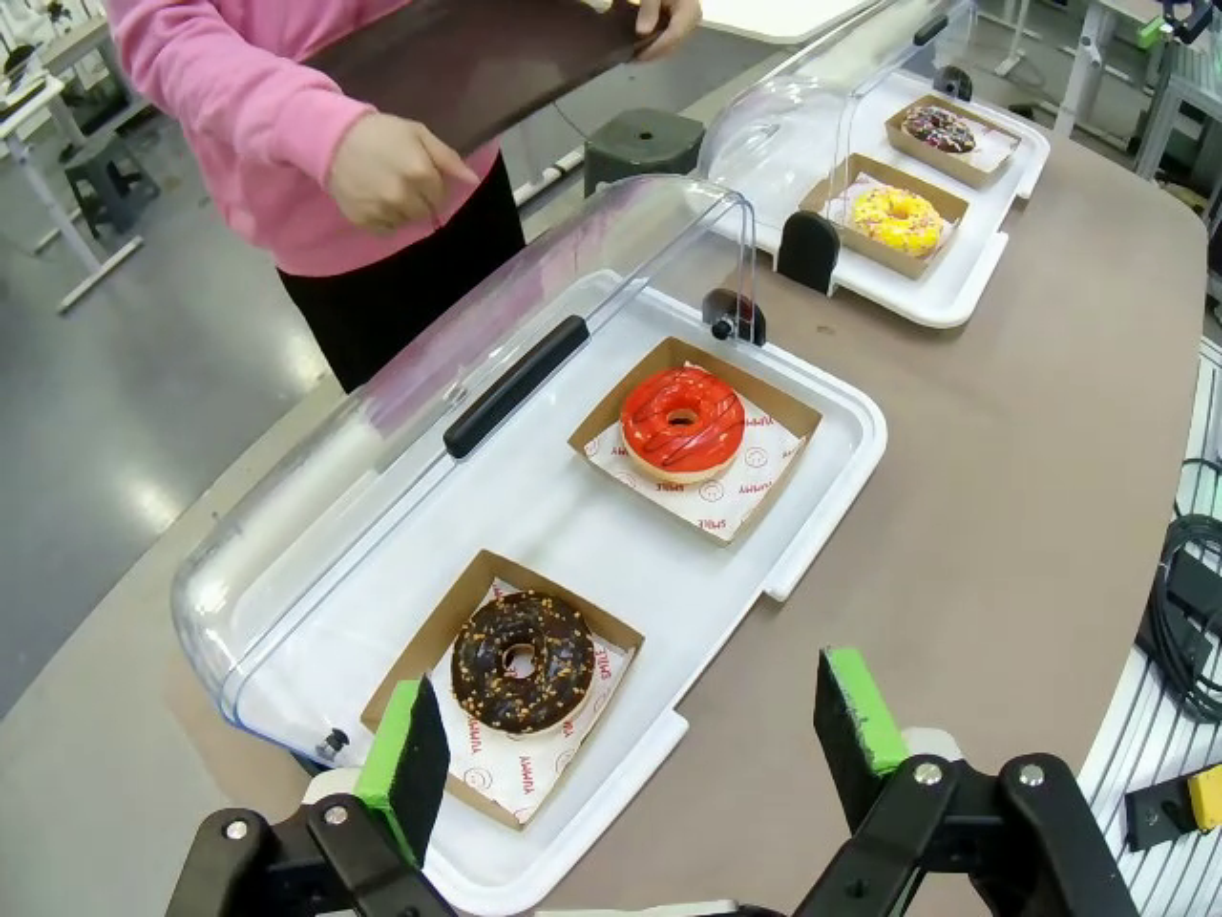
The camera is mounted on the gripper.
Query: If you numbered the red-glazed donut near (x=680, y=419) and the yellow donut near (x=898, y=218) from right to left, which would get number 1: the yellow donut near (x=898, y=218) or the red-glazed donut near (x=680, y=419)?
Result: the yellow donut
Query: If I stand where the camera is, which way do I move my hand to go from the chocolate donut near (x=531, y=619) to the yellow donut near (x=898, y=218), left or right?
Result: right
